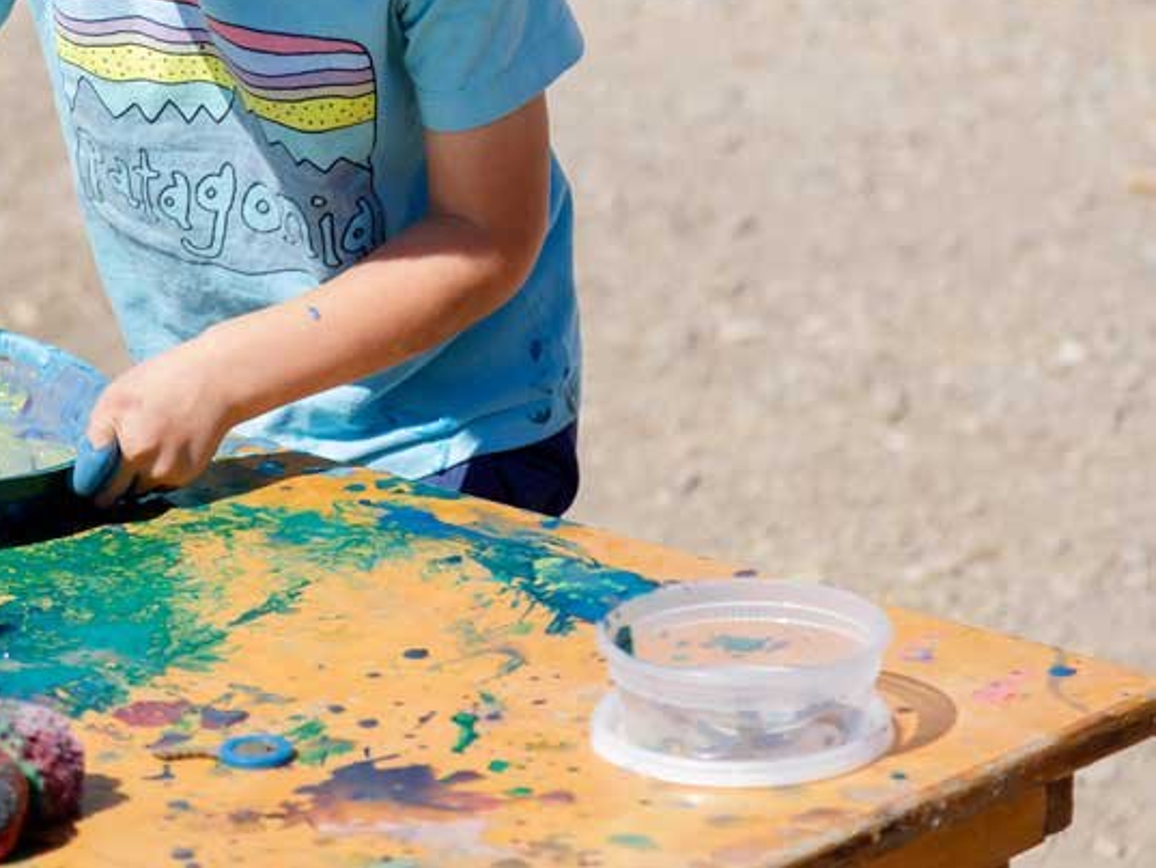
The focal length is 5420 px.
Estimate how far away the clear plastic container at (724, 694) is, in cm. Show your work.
Edges: (591, 715), (893, 717)
Actual size ≈ 12.1 cm
Size in pixels = √((893 − 591)² + (717 − 715)²) = 302 px
Depth = focal length × actual size ÷ size in pixels = 5420 × 12.1 ÷ 302 = 217.2 cm
